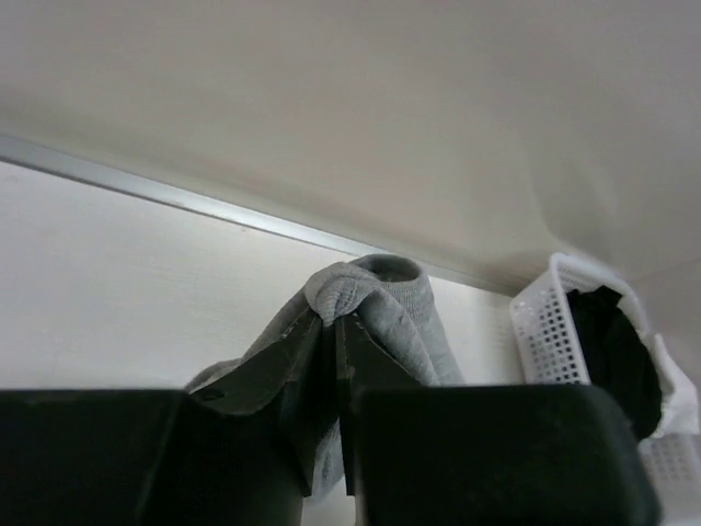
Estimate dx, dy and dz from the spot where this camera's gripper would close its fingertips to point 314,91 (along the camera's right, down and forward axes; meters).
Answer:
(-0.016, -0.152, 0.176)

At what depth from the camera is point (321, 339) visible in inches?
4.37

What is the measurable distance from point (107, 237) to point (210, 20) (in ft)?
0.64

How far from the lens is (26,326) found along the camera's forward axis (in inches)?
11.94

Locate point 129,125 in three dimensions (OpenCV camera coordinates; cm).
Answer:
(-17.5, -11.8, 34.8)

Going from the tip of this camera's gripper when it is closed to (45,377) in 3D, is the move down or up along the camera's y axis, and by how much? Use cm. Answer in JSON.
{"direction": "down", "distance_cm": 6.0}

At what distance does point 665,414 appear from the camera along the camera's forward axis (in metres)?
0.59

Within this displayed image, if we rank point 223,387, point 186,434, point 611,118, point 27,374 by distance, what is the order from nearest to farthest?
point 186,434, point 223,387, point 27,374, point 611,118

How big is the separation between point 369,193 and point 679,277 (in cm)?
54.6

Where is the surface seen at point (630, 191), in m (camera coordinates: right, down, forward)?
(0.317, -0.086, 0.465)

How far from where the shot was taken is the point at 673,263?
64.8 centimetres

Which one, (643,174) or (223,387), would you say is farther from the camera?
(643,174)

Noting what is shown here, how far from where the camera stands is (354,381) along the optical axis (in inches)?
3.08

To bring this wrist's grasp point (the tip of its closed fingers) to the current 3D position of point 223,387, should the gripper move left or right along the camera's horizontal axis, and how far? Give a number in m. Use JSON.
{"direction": "left", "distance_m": 0.017}

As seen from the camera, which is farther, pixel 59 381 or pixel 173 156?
pixel 173 156

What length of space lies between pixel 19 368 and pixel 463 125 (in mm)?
386

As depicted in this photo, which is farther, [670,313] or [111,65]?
[670,313]

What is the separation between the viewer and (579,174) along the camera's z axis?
43.4 centimetres

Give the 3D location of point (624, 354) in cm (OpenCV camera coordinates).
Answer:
(40.4, 12.2, 60.4)

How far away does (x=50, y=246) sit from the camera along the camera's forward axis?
33.2 centimetres

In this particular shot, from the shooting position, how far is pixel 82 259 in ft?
1.12

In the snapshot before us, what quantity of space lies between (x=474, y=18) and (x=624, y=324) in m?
0.56

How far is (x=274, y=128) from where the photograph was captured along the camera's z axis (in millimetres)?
360

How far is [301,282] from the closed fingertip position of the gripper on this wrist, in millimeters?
308

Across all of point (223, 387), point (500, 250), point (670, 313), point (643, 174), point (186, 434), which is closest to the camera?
point (186, 434)

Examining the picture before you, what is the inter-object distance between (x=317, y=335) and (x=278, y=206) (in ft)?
1.20

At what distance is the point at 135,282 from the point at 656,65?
0.44 metres
